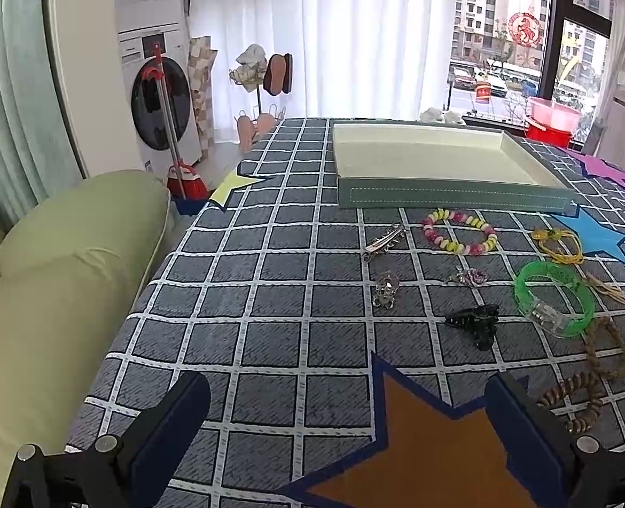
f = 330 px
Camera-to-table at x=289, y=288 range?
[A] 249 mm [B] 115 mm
[A] 249 mm
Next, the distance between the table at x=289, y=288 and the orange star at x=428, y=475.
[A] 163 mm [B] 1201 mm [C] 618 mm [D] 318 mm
[A] 163 mm
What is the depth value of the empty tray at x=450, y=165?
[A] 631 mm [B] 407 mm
[B] 407 mm
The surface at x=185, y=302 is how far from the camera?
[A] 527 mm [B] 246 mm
[B] 246 mm
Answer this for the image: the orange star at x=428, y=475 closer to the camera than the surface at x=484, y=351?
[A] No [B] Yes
[B] Yes
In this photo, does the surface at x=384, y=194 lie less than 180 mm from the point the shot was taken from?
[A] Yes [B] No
[B] No
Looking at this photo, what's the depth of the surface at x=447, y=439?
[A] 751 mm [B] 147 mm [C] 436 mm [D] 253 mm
[B] 147 mm
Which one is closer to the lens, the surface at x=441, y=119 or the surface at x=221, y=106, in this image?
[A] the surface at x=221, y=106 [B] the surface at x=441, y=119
[B] the surface at x=441, y=119
